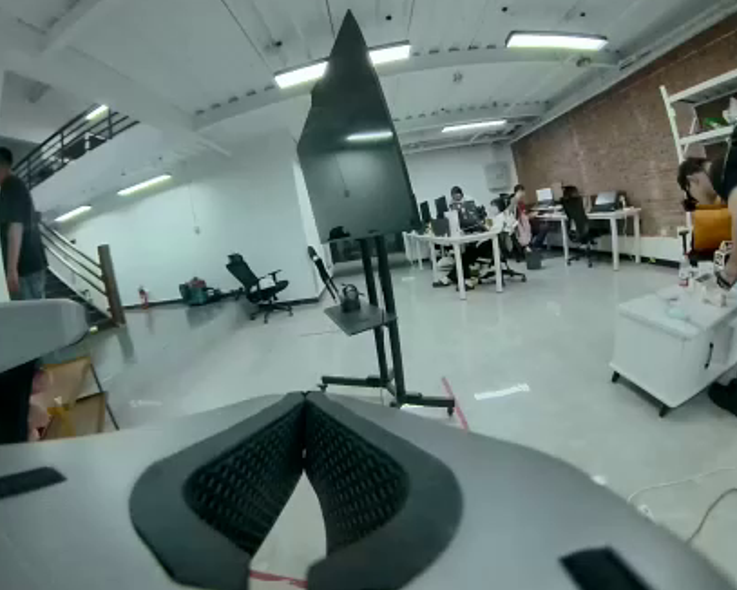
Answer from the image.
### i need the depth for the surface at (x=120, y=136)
2.38m

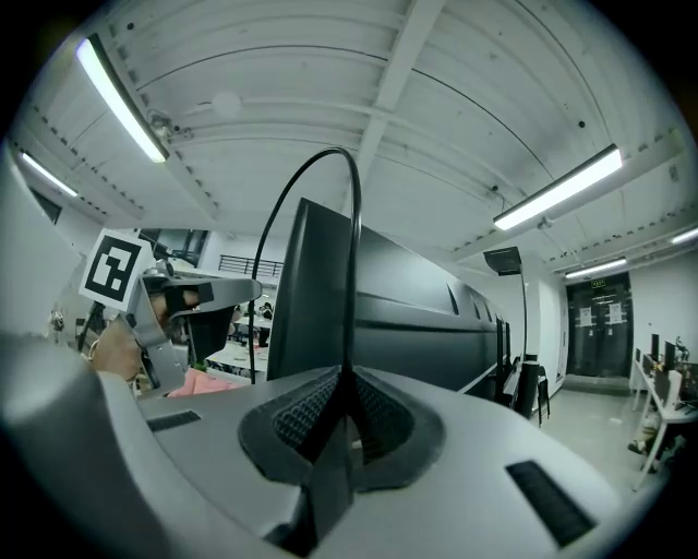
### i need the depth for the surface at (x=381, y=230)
2.35m

